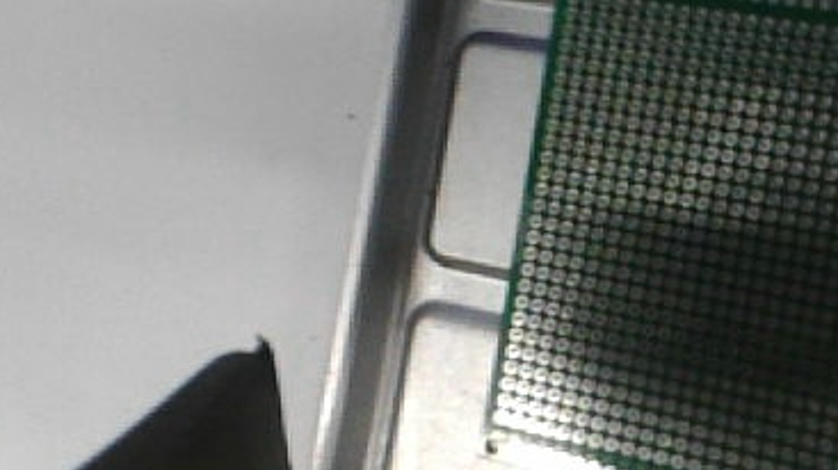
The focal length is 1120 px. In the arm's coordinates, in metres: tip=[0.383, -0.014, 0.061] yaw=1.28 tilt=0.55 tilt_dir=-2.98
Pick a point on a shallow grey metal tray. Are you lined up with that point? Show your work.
Shallow grey metal tray: at (391, 281)
Where the gripper would land: (704, 373)
Error right in the picture ≈ -0.050 m
Error up in the picture ≈ 0.014 m
Picture right, in the arm's axes = (cos(yaw), sin(yaw)) = (cos(1.28), sin(1.28)) = (0.287, 0.958)
Picture up, in the arm's axes = (-sin(yaw), cos(yaw)) = (-0.958, 0.287)
Move = error right × picture right + error up × picture up = -0.050 × (0.287, 0.958) + 0.014 × (-0.958, 0.287) = (-0.028, -0.044) m
Goal = tip + move = (0.383, -0.014) + (-0.028, -0.044) = (0.355, -0.058) m
Length of the move = √((-0.028)² + (-0.044)²) = 0.052 m
Lined up (within 0.02 m)? 0.052 ≥ 0.02, so no
